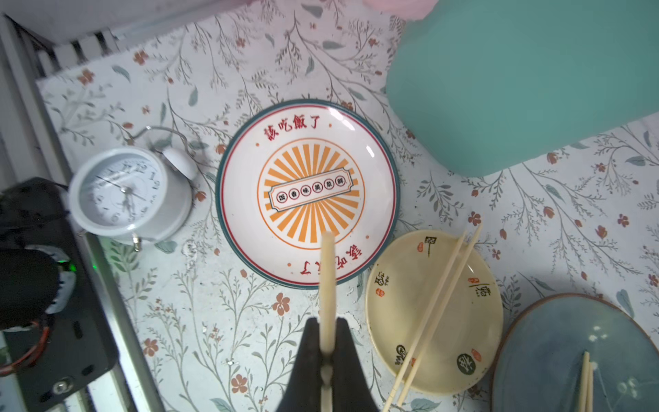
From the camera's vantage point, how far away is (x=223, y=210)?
23.8 cm

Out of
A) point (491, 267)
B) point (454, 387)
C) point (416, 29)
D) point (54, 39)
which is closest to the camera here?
point (416, 29)

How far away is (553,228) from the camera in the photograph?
0.30m

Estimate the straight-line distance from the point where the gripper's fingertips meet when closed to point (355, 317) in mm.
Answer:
172

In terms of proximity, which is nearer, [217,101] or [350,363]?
[350,363]

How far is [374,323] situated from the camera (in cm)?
24.0

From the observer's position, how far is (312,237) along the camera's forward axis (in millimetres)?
258

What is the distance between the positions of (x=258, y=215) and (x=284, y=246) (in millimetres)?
44

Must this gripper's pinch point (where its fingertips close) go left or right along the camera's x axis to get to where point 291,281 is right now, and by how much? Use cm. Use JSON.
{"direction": "left", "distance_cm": 3.6}

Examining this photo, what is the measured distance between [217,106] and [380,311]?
11.66 inches

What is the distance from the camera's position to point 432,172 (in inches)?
11.68

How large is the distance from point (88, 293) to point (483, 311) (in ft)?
1.34

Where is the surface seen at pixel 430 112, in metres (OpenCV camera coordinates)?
(0.114, -0.091, 0.253)

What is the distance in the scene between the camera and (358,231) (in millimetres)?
262

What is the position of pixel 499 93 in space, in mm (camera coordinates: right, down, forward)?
(136, -80, 181)

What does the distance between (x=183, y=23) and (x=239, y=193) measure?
0.25 meters

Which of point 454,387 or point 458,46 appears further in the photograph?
point 454,387

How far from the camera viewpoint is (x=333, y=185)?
0.27 m

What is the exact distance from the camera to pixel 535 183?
0.31 metres

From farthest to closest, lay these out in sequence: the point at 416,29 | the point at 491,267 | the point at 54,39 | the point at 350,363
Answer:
the point at 54,39 > the point at 491,267 > the point at 416,29 > the point at 350,363

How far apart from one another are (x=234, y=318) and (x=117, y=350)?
109mm

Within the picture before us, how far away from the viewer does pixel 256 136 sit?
266mm

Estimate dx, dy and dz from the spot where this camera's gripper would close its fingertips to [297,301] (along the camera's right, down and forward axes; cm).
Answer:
(-3.2, 5.0, 15.3)

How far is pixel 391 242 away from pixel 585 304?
216mm

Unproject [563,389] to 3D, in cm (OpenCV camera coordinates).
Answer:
(25.7, 19.0, 24.9)

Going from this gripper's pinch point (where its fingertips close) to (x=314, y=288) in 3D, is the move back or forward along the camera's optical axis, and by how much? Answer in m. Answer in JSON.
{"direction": "forward", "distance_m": 0.133}
